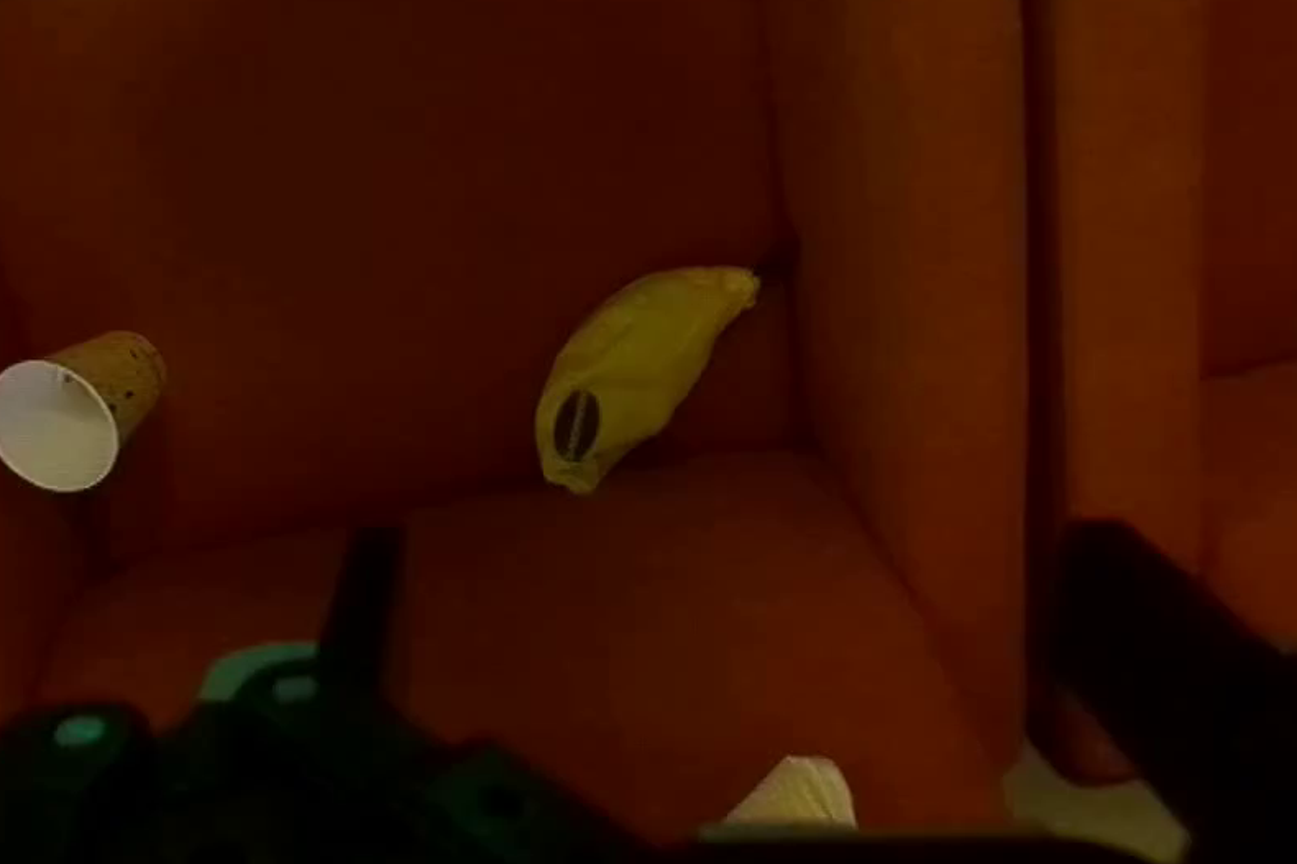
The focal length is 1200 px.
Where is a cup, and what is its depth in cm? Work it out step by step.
Pixel: (69, 403)
Opposite edges: (59, 350), (102, 479)
Size in the image = sqrt((102 - 59)^2 + (479 - 350)^2) = 136 px
True size: about 8.6 cm
Depth = focal length * true size / size in the image = 1200 * 8.6 / 136 = 75.9 cm
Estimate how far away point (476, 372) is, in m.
0.871
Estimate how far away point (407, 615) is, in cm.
78.7
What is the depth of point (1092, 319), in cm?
67.3
